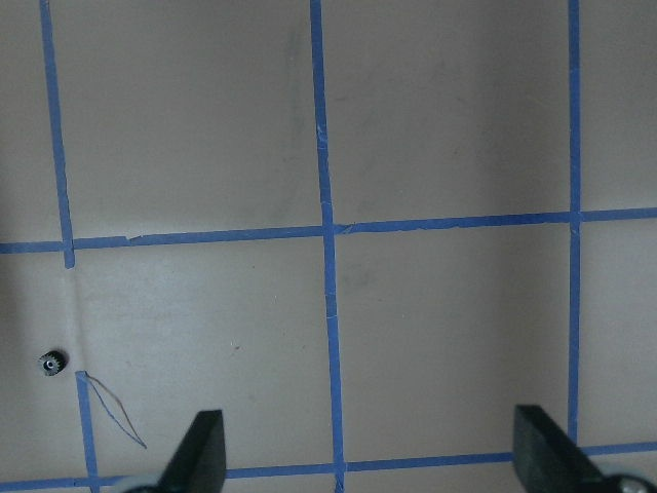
Project the fingertip-to-toothed gear vector onto the approach axis: how long is it? Round it.
=> 0.28 m
How far is the toothed gear laterally from where the fingertips are? Round it.
=> 0.28 m to the left
